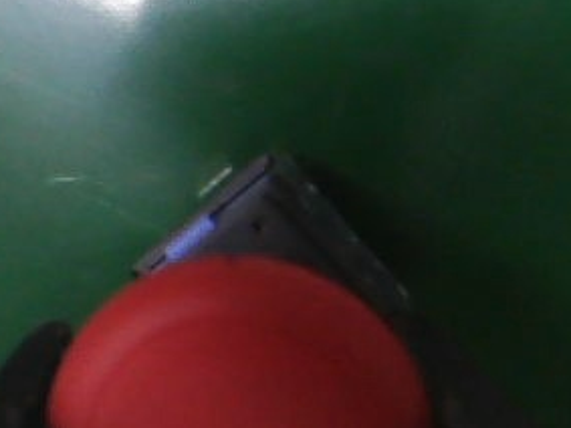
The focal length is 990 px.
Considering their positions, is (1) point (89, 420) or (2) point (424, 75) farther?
(2) point (424, 75)

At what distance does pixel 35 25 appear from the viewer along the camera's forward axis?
6.47 inches

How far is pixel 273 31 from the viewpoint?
6.54 inches

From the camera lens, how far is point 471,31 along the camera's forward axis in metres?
0.167

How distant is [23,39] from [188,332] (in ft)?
0.298

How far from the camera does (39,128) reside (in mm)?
168

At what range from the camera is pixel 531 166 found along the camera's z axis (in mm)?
173

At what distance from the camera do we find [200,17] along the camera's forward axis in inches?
6.50

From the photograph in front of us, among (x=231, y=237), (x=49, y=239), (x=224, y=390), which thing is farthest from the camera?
(x=49, y=239)

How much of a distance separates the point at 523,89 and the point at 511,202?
1.9 centimetres

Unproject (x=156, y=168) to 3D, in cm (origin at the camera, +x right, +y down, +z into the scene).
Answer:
(-2.2, -0.8, 17.0)

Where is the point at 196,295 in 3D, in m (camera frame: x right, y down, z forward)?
(-0.008, 0.008, 0.094)

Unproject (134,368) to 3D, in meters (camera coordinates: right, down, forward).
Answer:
(-0.014, 0.014, 0.091)

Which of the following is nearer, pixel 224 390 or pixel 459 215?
pixel 224 390

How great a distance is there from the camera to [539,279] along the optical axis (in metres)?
0.177

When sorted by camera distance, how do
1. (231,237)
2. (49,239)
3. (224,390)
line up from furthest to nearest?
(49,239), (231,237), (224,390)

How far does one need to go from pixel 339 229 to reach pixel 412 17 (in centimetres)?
4.1

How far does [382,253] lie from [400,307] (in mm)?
33

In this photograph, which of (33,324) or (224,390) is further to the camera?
(33,324)

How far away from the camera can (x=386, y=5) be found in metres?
0.166

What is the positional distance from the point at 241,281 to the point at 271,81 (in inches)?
3.07

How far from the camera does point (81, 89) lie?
0.167m

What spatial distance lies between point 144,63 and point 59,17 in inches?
0.64
